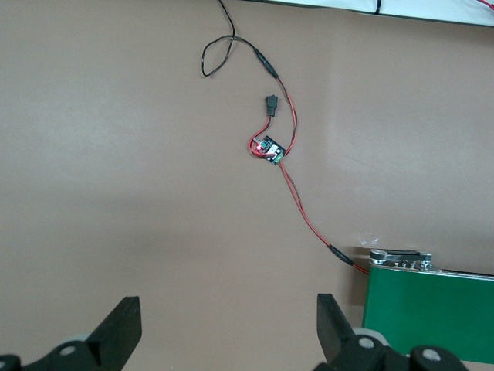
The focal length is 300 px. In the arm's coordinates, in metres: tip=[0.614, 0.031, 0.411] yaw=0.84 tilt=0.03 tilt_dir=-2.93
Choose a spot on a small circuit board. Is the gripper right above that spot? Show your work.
Small circuit board: pixel (268, 147)
Where the gripper would land: (249, 205)
Offset right in the image ≈ 0.037 m
Offset up in the image ≈ 0.111 m
Image right, in the arm's axes = (cos(yaw), sin(yaw)) = (cos(0.84), sin(0.84)) = (0.667, 0.745)
Image up, in the arm's axes = (-sin(yaw), cos(yaw)) = (-0.745, 0.667)
Move = offset right · image right + offset up · image up = 0.037 · (0.667, 0.745) + 0.111 · (-0.745, 0.667) = (-0.058, 0.102) m
New position = tip + move = (0.614, 0.031) + (-0.058, 0.102) = (0.556, 0.133) m
Distance to move = √((-0.058)² + 0.102²) = 0.117 m
Lined up (within 0.02 m)? 0.117 ≥ 0.02, so no
